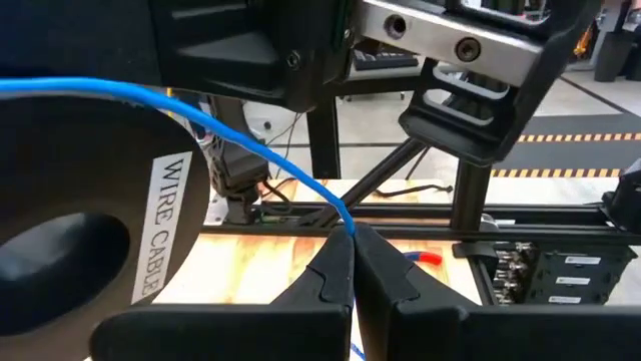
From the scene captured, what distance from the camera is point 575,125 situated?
2371mm

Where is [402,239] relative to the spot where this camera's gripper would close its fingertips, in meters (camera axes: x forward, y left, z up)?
(0.399, -0.114, -0.068)

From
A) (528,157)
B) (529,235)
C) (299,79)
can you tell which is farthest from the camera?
(528,157)

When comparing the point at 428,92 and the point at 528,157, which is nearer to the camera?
the point at 428,92

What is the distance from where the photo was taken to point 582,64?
11.674ft

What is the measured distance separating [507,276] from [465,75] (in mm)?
546

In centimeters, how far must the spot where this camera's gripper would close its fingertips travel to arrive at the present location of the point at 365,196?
37.4

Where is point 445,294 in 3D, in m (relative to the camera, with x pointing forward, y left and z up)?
(0.061, -0.023, -0.021)

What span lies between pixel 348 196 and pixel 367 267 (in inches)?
16.25

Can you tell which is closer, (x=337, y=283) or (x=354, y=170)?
(x=337, y=283)

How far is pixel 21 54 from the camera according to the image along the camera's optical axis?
0.201ft

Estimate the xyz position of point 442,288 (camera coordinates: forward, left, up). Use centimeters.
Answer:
(6.3, -2.3, -2.0)

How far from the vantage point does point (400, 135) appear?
2.474m

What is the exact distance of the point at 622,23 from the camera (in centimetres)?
312.7

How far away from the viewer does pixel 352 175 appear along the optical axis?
201.0 cm

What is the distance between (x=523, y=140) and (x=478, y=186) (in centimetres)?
217.6

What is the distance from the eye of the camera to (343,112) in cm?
301.5

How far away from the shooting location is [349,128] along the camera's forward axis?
265.9cm

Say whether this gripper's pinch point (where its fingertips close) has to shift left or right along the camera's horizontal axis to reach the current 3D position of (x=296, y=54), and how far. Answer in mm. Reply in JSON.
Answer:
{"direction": "left", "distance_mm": 18}

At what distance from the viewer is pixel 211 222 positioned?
0.552 m

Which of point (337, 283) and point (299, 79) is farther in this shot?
point (299, 79)

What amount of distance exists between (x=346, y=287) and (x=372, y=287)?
1.4cm

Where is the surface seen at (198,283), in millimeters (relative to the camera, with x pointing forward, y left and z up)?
(462, 177, -143)

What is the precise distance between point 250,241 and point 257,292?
108 mm

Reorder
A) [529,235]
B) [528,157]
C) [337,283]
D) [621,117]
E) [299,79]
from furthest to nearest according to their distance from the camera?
1. [621,117]
2. [528,157]
3. [529,235]
4. [299,79]
5. [337,283]

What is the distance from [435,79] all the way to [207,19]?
68 millimetres

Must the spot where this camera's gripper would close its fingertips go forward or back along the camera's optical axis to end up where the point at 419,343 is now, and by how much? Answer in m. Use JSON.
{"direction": "back", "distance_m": 0.058}
